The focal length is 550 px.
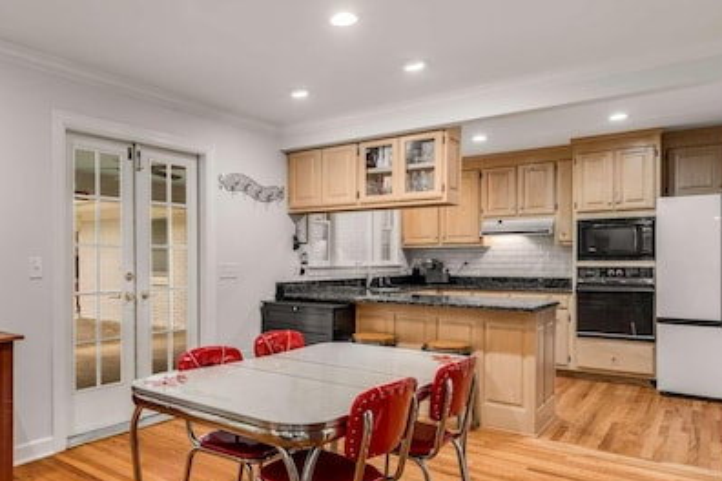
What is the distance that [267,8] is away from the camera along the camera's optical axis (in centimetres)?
276

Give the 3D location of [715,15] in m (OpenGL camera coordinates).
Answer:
(1.78, 1.16, -3.18)

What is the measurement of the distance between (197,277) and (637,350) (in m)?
4.18

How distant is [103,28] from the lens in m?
2.87

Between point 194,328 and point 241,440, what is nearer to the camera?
point 241,440

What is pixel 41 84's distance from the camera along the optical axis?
321 centimetres

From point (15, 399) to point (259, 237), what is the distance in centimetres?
244

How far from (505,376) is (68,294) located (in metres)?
3.10

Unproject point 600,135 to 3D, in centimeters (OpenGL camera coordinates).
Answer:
(231, 104, -592)

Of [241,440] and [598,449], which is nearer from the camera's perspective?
[241,440]

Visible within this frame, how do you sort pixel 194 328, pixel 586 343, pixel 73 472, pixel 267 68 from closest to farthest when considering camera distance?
pixel 73 472
pixel 267 68
pixel 194 328
pixel 586 343

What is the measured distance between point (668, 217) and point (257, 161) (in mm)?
3685

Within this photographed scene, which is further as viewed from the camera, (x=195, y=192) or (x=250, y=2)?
(x=195, y=192)

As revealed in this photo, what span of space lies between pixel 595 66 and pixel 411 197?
155 centimetres

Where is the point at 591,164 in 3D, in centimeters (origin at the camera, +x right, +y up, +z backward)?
(226, 76, -600)

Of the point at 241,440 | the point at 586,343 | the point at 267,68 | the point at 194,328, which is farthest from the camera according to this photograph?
the point at 586,343

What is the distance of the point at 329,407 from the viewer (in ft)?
6.34

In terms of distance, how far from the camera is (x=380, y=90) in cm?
425

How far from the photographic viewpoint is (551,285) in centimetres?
659

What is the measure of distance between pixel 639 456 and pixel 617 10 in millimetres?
2682

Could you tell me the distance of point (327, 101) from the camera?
4496mm

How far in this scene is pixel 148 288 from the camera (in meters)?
4.01

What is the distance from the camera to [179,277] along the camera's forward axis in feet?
14.1
